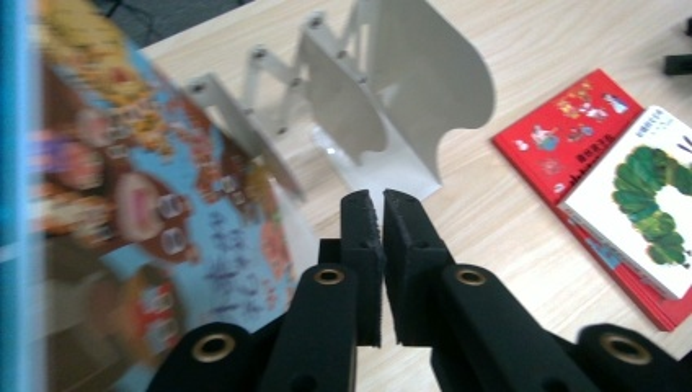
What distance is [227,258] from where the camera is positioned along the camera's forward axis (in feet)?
0.71

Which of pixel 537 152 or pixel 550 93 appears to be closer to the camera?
pixel 537 152

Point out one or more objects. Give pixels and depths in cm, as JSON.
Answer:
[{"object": "colourful book", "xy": [147, 213], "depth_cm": 15.5}, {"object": "rack", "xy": [392, 90], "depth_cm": 35.7}]

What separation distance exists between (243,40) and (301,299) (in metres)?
0.46

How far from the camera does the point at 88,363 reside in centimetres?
10.6

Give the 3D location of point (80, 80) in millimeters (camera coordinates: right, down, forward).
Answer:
(-105, -46, 139)

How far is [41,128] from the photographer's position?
0.12 metres

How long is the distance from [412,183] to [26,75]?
1.058 ft

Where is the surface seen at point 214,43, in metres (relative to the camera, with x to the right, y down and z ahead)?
(-0.166, -0.193, 0.445)

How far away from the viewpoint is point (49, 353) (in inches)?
3.75

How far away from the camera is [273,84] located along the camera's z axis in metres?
0.43

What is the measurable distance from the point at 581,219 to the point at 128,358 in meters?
0.39

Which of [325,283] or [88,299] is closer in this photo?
[325,283]

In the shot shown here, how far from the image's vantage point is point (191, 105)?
0.780ft

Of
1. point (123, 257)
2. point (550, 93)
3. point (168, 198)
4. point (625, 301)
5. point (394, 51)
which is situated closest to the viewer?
point (123, 257)

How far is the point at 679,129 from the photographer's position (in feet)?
1.27

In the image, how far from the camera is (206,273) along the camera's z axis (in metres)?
0.19

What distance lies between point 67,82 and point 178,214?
7.3 centimetres
